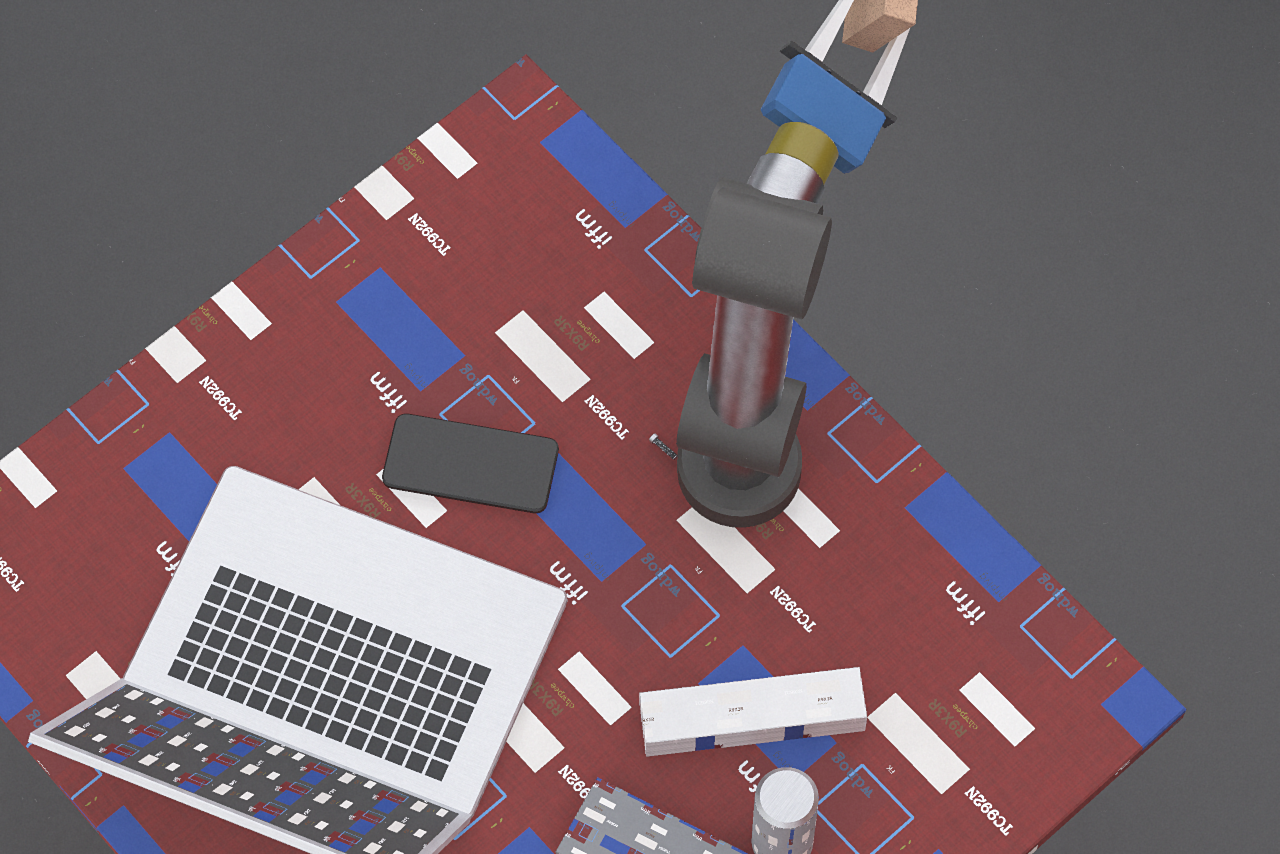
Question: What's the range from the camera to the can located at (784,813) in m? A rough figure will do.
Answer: 2.8

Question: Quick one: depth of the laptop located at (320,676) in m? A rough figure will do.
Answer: 3.0

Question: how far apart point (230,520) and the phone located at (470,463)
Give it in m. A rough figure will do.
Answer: 0.2

